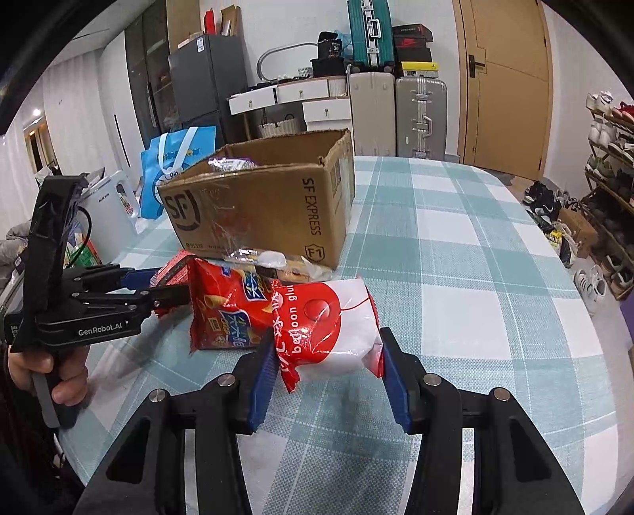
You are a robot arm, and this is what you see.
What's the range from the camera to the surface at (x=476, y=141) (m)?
Maybe 1.863 metres.
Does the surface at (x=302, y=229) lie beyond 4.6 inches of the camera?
yes
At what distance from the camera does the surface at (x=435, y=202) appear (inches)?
Around 13.6 inches.
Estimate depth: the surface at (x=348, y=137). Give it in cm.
Somewhere near 26.6 centimetres.
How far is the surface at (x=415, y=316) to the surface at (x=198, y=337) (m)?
About 0.178 metres apart.
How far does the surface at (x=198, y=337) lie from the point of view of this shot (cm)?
Estimated at 16.8 centimetres.
